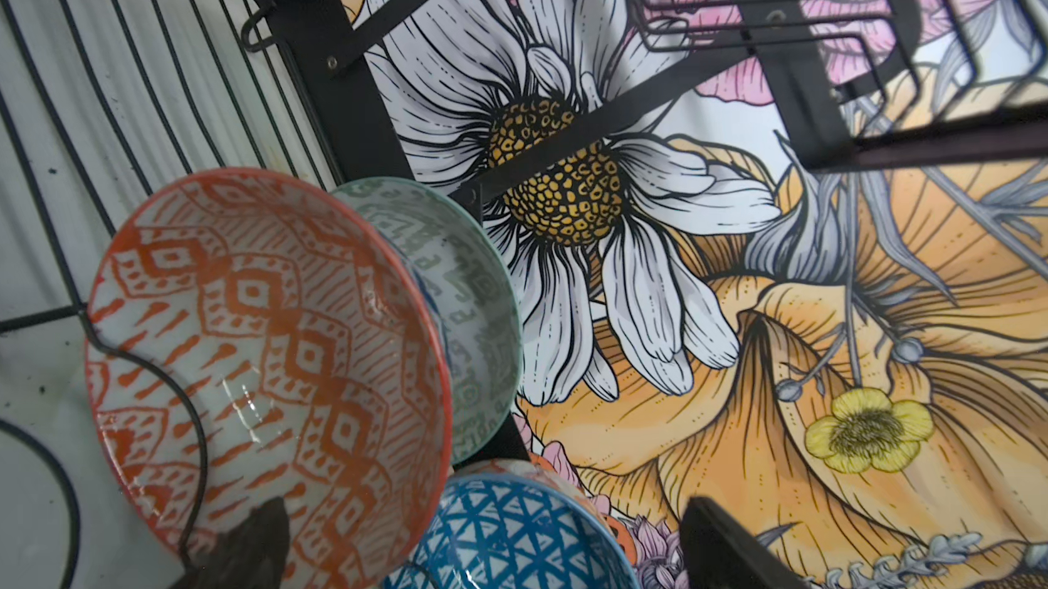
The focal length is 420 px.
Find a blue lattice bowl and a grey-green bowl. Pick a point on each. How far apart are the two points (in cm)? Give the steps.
Blue lattice bowl: pixel (516, 560), depth ≈ 23.2 cm
Grey-green bowl: pixel (469, 312), depth ≈ 21.4 cm
Difference in the image plane ≈ 13.1 cm
Depth difference = 23.2 − 21.4 = 1.8 cm
Total distance = √(difference in the image plane² + depth difference²) = √(13.1² + 1.8²) = 13.2 cm
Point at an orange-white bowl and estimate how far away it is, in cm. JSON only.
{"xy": [269, 385], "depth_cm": 16.3}
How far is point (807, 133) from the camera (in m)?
0.160
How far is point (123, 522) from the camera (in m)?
0.125
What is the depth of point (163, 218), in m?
0.119
